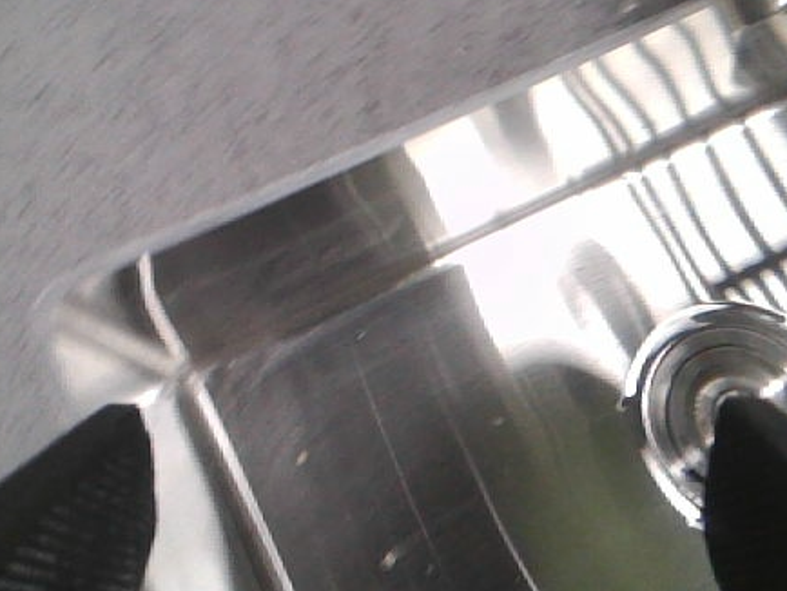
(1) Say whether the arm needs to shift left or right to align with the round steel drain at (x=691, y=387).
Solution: right
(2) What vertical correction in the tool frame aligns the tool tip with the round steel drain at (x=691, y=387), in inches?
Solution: down: 7.6 inches
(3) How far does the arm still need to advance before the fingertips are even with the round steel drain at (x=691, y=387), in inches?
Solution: around 13.2 inches
